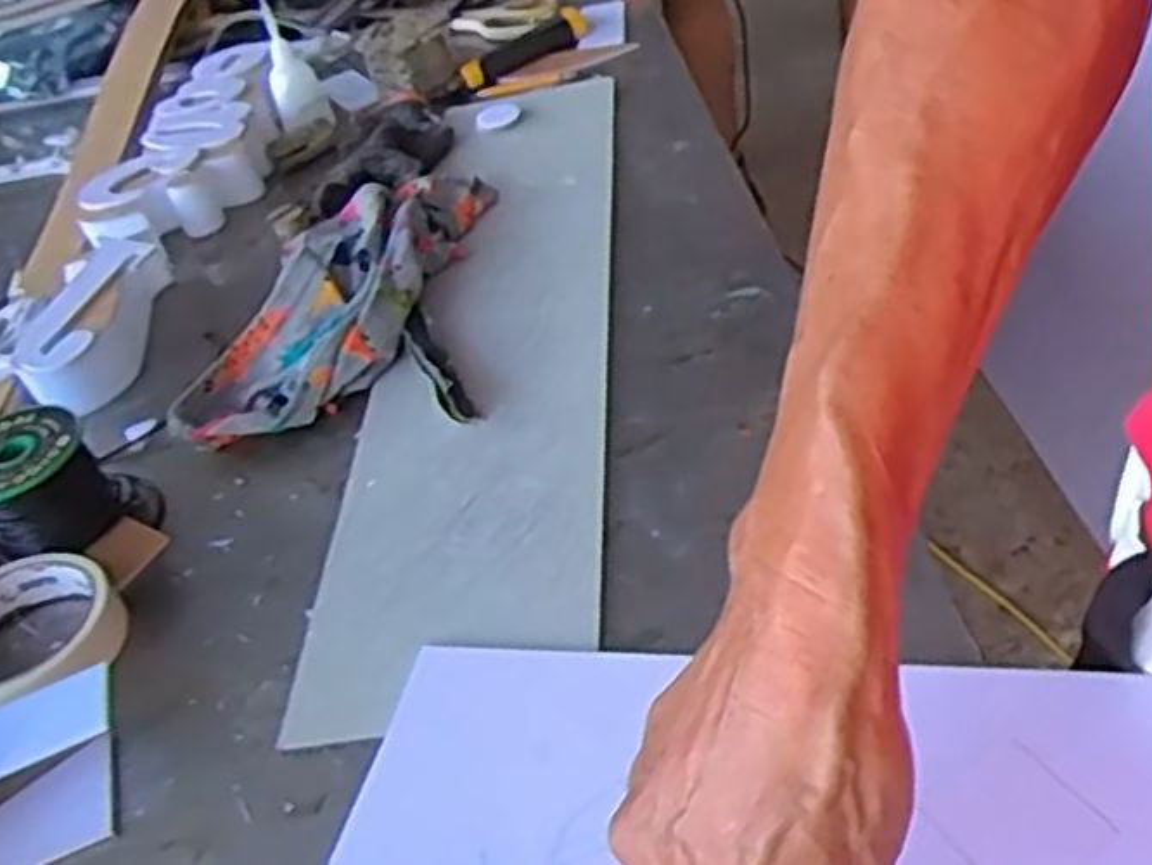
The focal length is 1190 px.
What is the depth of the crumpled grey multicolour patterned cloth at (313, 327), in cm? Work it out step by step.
Edge pixels: (425, 176), (230, 443)
True span ≈ 20.2 cm
Span in the image = √((425 - 230)² + (443 - 176)²) = 331 px
Distance = focal length · true span / span in the image = 1190 · 20.2 / 331 = 72.6 cm
